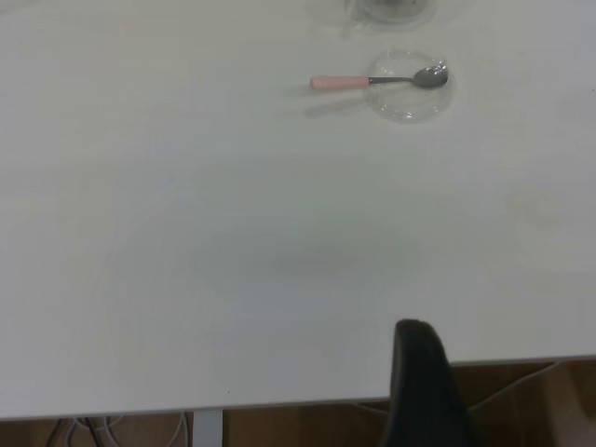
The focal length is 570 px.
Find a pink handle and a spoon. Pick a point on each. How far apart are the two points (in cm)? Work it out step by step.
Pink handle: at (319, 83), depth ≈ 56.7 cm
Spoon: at (431, 76), depth ≈ 57.1 cm
Difference across the image ≈ 11.1 cm
Depth difference = 57.1 - 56.7 = 0.4 cm
Distance = √(difference across the image² + depth difference²) = √(11.1² + 0.4²) = 11.1 cm
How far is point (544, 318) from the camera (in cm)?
46.8
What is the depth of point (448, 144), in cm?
54.0
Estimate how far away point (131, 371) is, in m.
0.455
